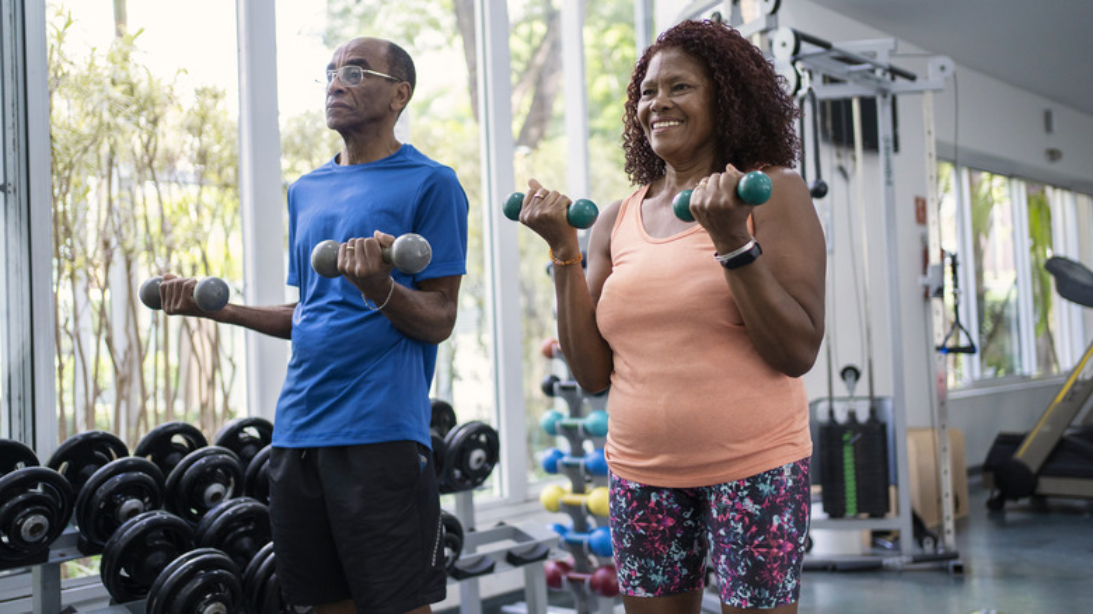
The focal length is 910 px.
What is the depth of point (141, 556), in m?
1.887
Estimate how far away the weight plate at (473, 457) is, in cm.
243.0
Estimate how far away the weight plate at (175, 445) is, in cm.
221.5
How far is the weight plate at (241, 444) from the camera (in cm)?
226.8
